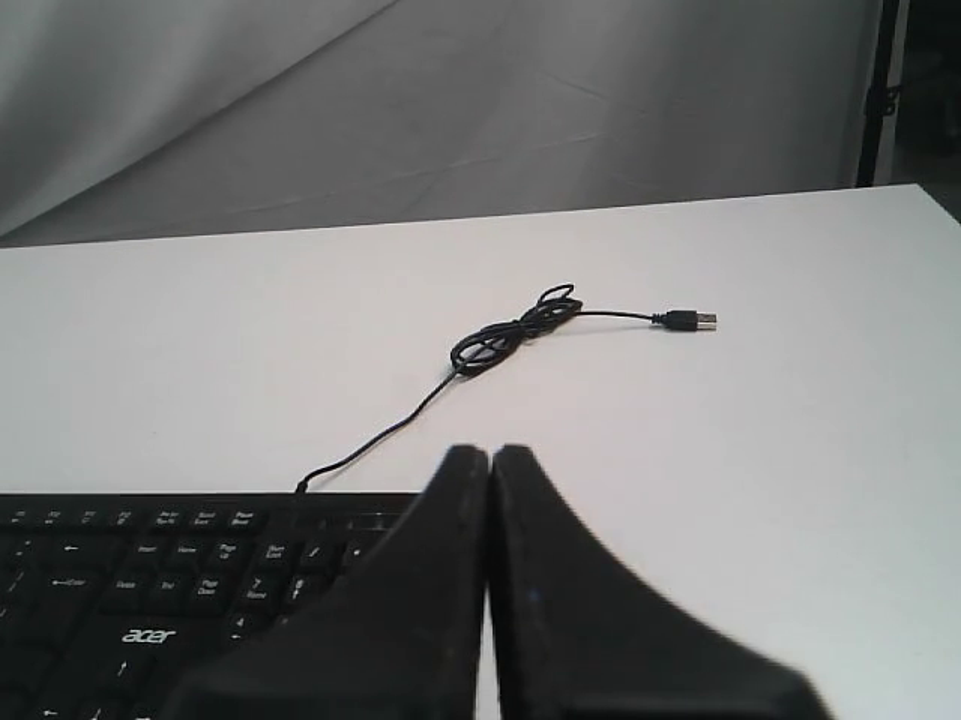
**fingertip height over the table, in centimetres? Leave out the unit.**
18

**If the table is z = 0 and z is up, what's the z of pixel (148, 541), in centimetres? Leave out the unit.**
2

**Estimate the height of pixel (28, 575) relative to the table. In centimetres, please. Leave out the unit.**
2

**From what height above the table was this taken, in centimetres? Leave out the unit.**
27

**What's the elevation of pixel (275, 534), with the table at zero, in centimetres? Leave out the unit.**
2

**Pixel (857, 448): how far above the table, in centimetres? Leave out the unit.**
0

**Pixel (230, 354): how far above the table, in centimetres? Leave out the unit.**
0

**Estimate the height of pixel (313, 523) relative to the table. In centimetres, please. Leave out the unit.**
2

